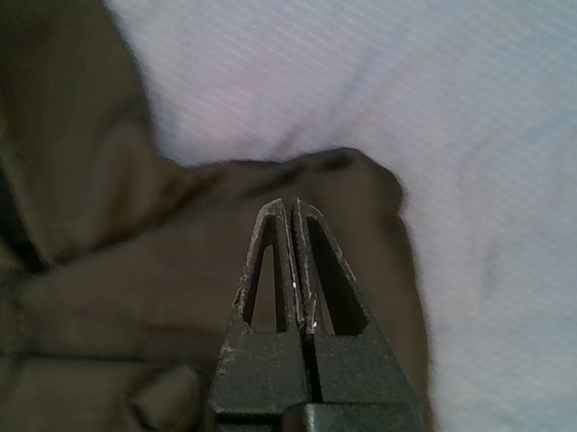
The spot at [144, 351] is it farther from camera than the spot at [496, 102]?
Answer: Yes
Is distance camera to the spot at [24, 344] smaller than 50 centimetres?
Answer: Yes
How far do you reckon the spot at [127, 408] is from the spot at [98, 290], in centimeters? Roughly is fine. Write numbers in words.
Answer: Nine centimetres
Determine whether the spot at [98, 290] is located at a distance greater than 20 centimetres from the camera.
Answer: Yes
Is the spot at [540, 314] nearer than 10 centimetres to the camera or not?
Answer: No
